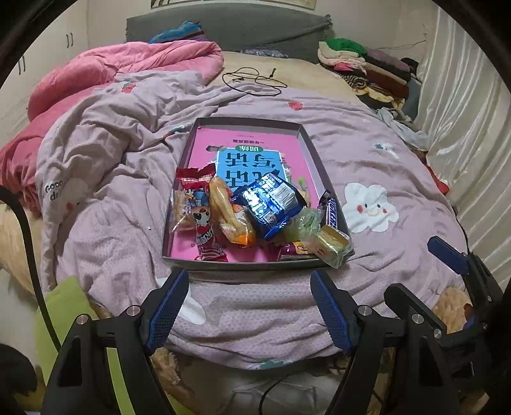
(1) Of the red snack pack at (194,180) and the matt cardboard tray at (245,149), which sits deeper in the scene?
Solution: Looks like the matt cardboard tray.
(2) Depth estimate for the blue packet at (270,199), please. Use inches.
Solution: Maybe 8.1 inches.
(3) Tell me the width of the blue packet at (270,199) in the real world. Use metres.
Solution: Best guess: 0.055 metres.
